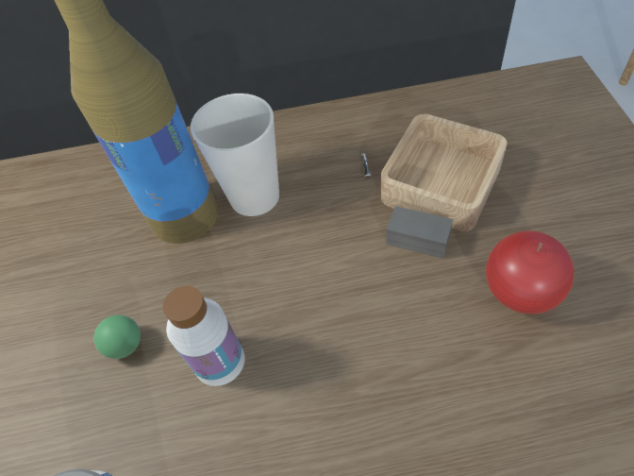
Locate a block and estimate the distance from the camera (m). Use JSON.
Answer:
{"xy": [419, 231], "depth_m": 0.526}

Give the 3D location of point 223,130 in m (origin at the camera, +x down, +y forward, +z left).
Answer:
(-0.112, 0.563, 0.098)

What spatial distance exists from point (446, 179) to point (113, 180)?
39.1 cm

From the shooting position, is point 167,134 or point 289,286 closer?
point 167,134

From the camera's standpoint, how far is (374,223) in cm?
57.1

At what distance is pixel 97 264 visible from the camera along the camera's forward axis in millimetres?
575

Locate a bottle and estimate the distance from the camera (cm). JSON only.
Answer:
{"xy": [203, 336], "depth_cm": 41.6}

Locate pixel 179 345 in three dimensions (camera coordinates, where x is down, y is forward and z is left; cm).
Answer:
(8.3, 42.0, 10.7)

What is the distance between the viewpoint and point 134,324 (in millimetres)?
498

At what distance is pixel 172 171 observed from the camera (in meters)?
0.501

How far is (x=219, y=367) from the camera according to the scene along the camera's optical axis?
0.455 m

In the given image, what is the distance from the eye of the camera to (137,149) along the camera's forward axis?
0.467 meters

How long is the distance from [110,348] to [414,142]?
38.8cm

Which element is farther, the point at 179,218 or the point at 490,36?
the point at 490,36

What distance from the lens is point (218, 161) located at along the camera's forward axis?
0.511 m

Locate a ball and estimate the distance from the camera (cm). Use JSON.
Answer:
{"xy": [117, 336], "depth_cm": 48.1}

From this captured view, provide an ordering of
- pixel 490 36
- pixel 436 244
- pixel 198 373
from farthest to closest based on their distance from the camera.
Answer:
1. pixel 490 36
2. pixel 436 244
3. pixel 198 373

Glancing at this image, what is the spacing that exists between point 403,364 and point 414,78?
2.139ft

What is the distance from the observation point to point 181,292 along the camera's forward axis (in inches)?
16.19

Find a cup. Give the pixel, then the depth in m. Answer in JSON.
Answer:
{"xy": [244, 163], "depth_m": 0.514}

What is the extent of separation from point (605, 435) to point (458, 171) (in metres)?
0.303
